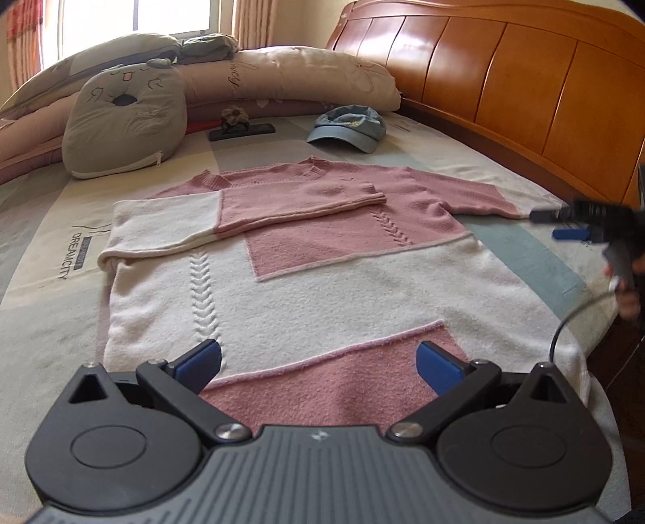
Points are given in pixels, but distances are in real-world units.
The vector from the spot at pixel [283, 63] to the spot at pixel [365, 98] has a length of 29 centimeters.
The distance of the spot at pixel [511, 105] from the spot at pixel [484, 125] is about 12 centimeters.
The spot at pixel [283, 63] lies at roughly 73 centimeters from the camera.
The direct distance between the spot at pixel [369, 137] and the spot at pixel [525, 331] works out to 55 centimeters.
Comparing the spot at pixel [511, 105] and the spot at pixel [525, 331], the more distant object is the spot at pixel [511, 105].
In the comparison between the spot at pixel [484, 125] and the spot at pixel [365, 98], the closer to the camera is the spot at pixel [484, 125].
